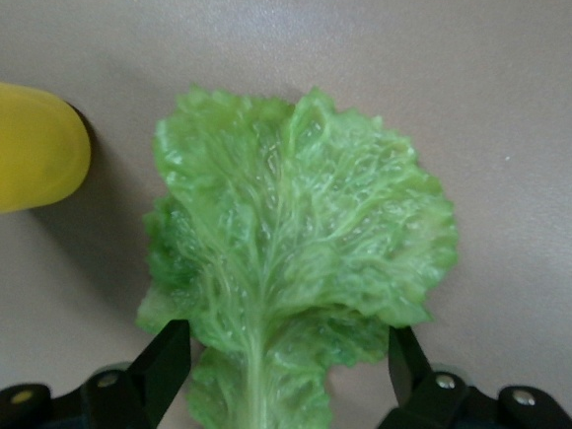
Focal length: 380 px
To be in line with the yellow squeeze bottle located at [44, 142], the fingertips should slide 3.3 inches left.
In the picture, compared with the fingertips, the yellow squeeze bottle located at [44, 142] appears higher.
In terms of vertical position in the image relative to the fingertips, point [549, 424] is further down.
